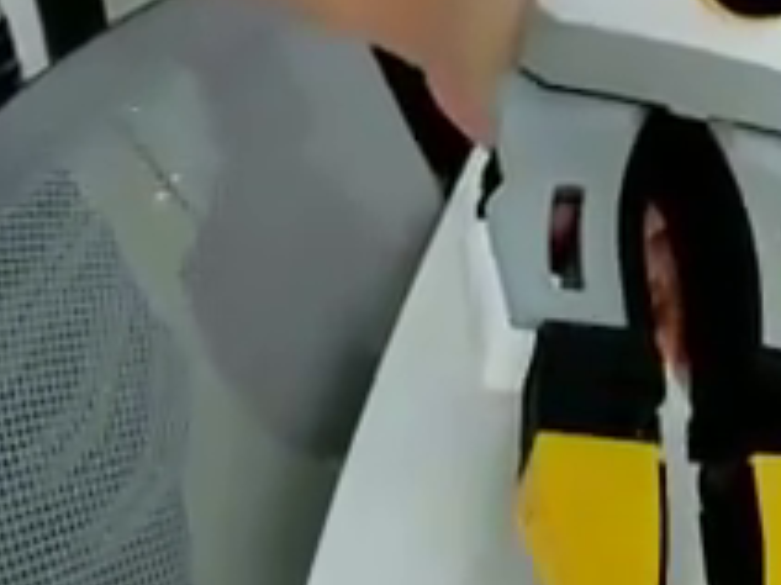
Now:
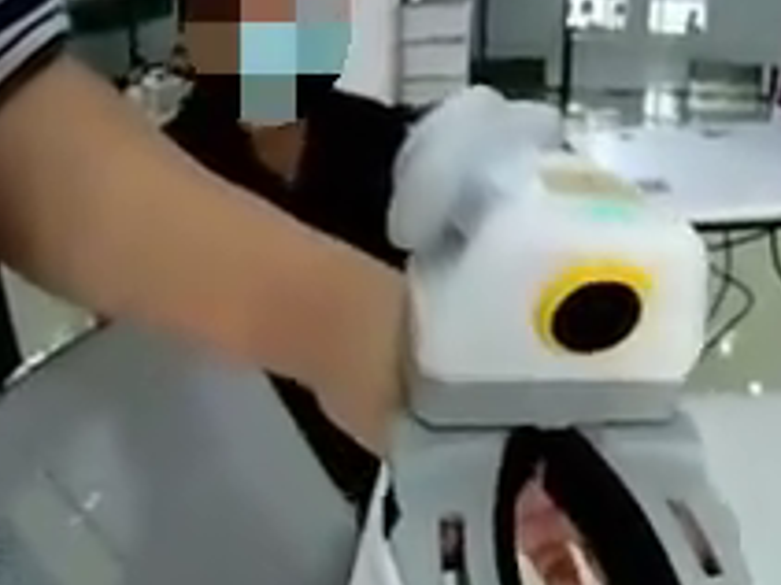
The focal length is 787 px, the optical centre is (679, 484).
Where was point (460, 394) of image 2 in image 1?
[588, 46]
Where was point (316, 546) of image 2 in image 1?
[396, 221]
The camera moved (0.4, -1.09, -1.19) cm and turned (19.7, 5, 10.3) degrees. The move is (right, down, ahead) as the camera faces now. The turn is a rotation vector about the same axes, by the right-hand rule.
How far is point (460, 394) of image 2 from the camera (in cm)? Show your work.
In image 1: (588, 46)
Lens distortion: too large to triangulate
Estimated depth ≈ 19.0 cm
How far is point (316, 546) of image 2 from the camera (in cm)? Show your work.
In image 1: (396, 221)
Lens distortion: too large to triangulate
Estimated depth ≈ 39.0 cm
